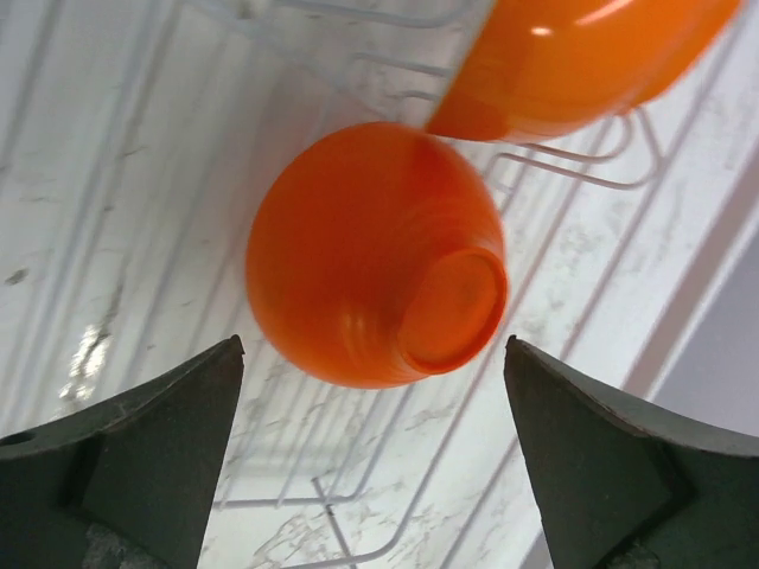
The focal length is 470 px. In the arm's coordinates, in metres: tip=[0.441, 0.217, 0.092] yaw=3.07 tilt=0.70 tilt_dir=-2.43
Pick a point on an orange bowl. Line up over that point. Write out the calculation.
Orange bowl: at (375, 273)
Spot straight below the gripper: (371, 350)
Error right in the image: about 0.003 m
Error up in the image: about 0.025 m
Image right, in the arm's axes = (cos(yaw), sin(yaw)) = (cos(3.07), sin(3.07)) = (-0.997, 0.072)
Image up, in the arm's axes = (-sin(yaw), cos(yaw)) = (-0.072, -0.997)
Move = error right * image right + error up * image up = 0.003 * (-0.997, 0.072) + 0.025 * (-0.072, -0.997) = (-0.005, -0.025) m
Goal = tip + move = (0.441, 0.217) + (-0.005, -0.025) = (0.436, 0.192) m
Distance to move = sqrt((-0.005)^2 + (-0.025)^2) = 0.025 m
Lined up already (within 0.02 m)? 0.025 >= 0.02, so no
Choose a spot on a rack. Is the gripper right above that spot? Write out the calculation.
Rack: at (122, 272)
Spot straight below the gripper: (371, 350)
Error right in the image: about -0.063 m
Error up in the image: about 0.016 m
Image right, in the arm's axes = (cos(yaw), sin(yaw)) = (cos(3.07), sin(3.07)) = (-0.997, 0.072)
Image up, in the arm's axes = (-sin(yaw), cos(yaw)) = (-0.072, -0.997)
Move = error right * image right + error up * image up = -0.063 * (-0.997, 0.072) + 0.016 * (-0.072, -0.997) = (0.062, -0.020) m
Goal = tip + move = (0.441, 0.217) + (0.062, -0.020) = (0.503, 0.197) m
Distance to move = sqrt(0.062^2 + (-0.020)^2) = 0.065 m
Lined up (within 0.02 m)? 0.065 >= 0.02, so no
